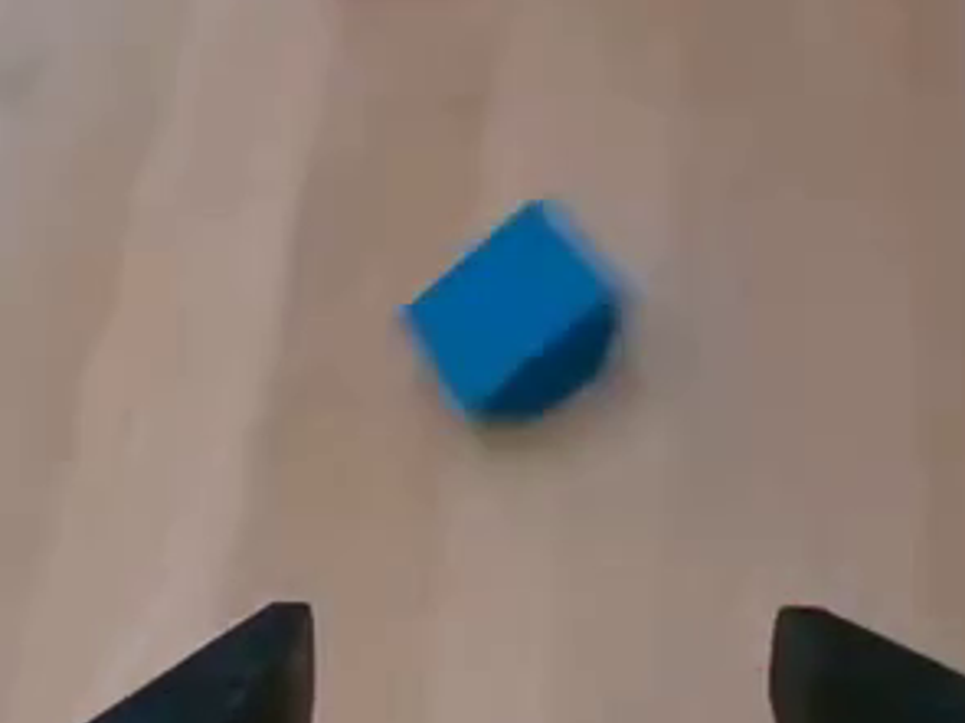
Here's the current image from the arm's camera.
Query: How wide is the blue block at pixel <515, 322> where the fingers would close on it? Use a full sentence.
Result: A grasp on the blue block at pixel <515, 322> requires a jaw opening of about 3.8 centimeters.
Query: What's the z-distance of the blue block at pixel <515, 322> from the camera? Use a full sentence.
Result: In this image, the depth of the blue block at pixel <515, 322> is roughly 21.0 centimeters.
